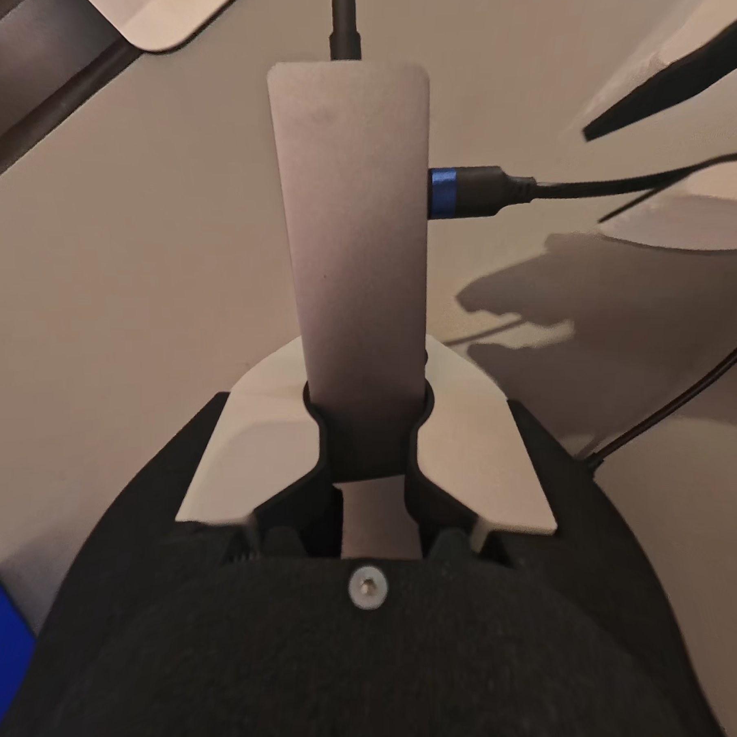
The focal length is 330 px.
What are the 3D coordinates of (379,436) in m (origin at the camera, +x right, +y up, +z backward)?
(0.003, -0.019, -0.094)

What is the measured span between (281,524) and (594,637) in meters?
0.05

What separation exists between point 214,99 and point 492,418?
259mm

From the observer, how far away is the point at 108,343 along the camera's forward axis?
0.664 feet

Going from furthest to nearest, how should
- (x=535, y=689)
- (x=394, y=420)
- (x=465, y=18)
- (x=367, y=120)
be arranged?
(x=465, y=18) → (x=394, y=420) → (x=367, y=120) → (x=535, y=689)

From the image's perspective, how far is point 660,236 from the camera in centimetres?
7.9

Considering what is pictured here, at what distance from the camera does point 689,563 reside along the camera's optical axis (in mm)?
163

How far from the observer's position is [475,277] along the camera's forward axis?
7.28 inches

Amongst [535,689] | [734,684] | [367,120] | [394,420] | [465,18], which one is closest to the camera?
[535,689]

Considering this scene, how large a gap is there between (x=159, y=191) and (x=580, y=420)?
28.4 cm

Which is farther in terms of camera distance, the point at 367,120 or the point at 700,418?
the point at 700,418

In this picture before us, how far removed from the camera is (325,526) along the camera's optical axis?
18.0 centimetres

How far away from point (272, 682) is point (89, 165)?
297mm

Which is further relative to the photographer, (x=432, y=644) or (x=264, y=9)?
(x=264, y=9)

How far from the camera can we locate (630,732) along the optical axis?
1.50 inches

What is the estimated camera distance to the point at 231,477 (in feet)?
0.23

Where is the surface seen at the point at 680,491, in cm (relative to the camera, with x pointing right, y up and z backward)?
(15.9, -6.2, -16.6)

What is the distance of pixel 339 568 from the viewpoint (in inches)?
2.05

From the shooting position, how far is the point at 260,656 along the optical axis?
43mm

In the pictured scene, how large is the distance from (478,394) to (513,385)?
0.316 feet

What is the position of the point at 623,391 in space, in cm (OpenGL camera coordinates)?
(13.5, -1.2, -17.2)

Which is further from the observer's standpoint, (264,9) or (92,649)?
(264,9)

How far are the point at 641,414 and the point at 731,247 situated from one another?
0.13 meters
